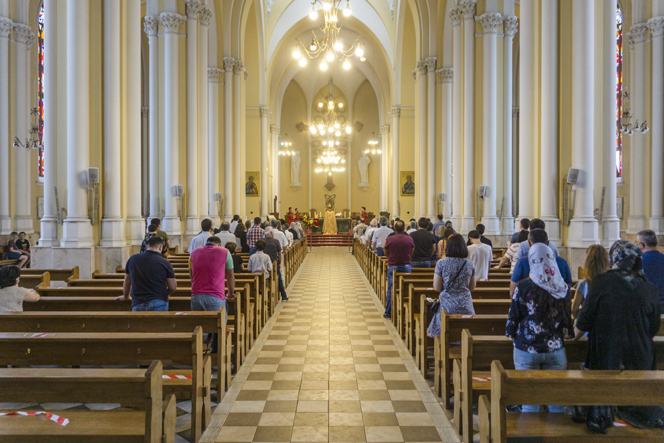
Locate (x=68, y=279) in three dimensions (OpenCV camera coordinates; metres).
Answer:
(-4.19, 0.93, 8.23)

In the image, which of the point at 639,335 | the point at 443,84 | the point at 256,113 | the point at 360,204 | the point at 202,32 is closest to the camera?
the point at 639,335

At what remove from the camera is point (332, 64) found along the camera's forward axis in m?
39.0

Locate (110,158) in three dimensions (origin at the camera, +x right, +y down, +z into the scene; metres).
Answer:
(-4.35, -1.24, 10.17)

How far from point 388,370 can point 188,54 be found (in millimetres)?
12391

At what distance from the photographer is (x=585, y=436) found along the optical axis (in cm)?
327

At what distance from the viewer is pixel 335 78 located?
134ft

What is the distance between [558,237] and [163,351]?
7574 millimetres

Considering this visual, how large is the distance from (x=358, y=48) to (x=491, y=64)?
3846mm

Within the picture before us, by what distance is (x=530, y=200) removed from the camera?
10359 millimetres

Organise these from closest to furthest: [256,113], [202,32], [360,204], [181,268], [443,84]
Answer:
[181,268]
[202,32]
[443,84]
[256,113]
[360,204]

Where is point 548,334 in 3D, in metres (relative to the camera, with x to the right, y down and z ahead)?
(1.62, 0.84, 3.86)

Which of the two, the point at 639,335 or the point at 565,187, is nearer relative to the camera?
the point at 639,335

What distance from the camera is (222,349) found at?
5383 millimetres

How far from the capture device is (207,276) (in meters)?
6.20

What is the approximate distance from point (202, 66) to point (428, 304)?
12766mm

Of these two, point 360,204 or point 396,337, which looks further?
point 360,204

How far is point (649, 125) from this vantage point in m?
16.0

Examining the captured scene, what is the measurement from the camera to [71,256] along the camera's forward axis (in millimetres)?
9516

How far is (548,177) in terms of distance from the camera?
971 cm

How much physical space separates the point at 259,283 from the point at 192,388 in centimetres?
437

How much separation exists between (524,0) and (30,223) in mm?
15848

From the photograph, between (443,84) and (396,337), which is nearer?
(396,337)
